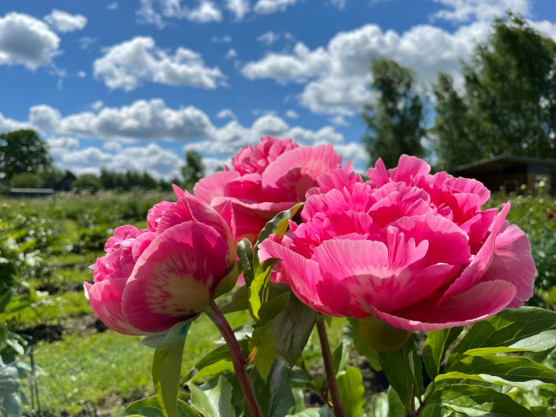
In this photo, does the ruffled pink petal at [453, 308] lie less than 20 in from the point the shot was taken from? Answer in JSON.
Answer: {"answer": true}
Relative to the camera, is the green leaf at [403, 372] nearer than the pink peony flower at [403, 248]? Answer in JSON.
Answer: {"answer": false}
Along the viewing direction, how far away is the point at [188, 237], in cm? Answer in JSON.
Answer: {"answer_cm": 36.5}
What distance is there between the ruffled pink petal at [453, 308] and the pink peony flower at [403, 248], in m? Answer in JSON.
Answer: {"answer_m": 0.046}
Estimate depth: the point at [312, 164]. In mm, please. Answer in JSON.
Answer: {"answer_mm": 470}
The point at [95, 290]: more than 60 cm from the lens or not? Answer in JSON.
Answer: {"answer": false}
